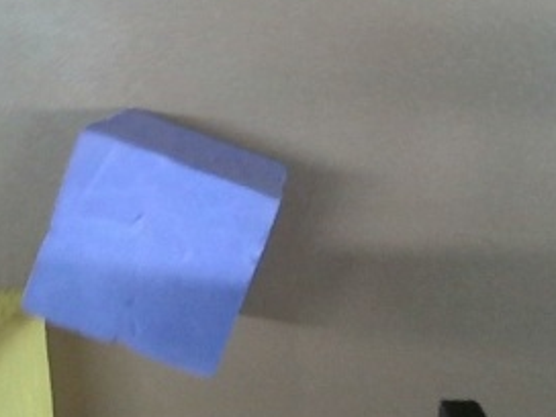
depth from camera for the spot at 352,309
Measure in metres. Roughly is fine. Tell me briefly. 0.29 meters or so.
Say how far the spot at 352,309 is from the spot at 534,135. Measure in metres. Roughly is fine. Tell me briefly. It's about 0.09 meters.
Tell me the distance from the viewpoint to the spot at 534,135. Measure in metres. Roughly is fine. Tell me briefly. Roughly 0.28 meters.
Straight-line distance, the spot at 52,383 to the spot at 536,330 (metres)? Roughly is fine. Tell me briefly. Best guess: 0.18 meters.
